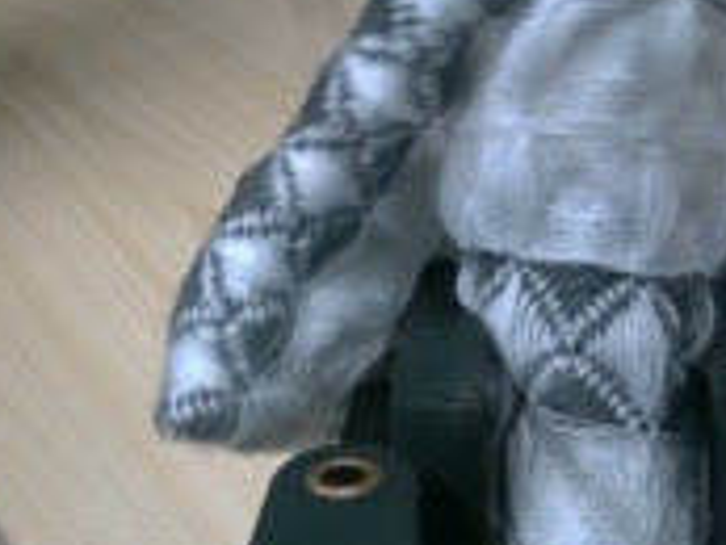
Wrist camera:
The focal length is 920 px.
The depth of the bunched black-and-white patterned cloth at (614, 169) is 75 mm.
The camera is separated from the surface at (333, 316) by 91 mm.
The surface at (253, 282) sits 86 mm from the camera.
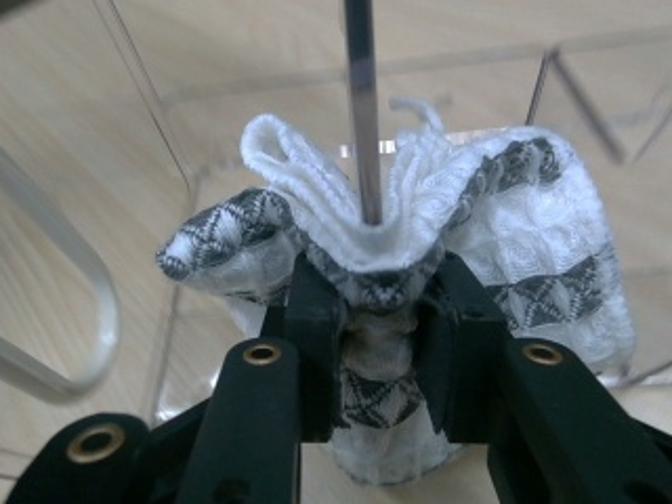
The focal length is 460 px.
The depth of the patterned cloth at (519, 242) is 99 mm.
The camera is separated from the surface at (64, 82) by 283 mm.
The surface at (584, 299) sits 98 mm from the camera.
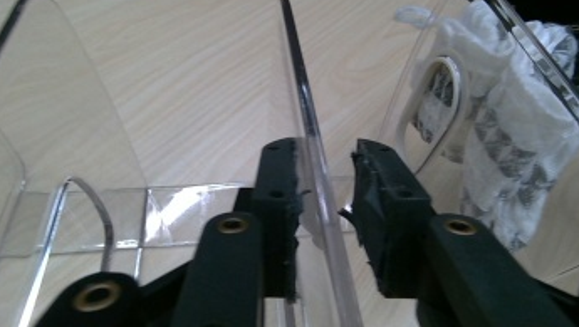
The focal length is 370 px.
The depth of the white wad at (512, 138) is 138 mm.
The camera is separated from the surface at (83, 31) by 332 mm.
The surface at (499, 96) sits 142 mm from the camera.
